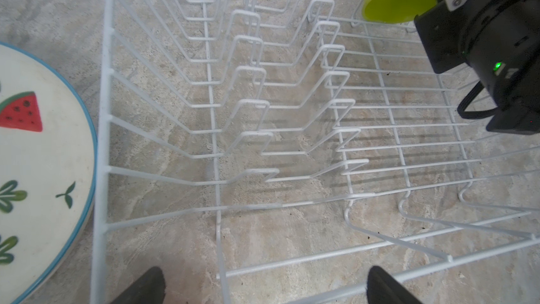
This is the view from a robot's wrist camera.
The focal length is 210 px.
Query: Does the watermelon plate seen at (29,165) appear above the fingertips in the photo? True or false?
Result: True.
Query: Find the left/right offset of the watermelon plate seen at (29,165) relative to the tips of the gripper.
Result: 7.1 in left.
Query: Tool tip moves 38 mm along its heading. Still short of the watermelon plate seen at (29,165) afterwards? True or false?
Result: True.
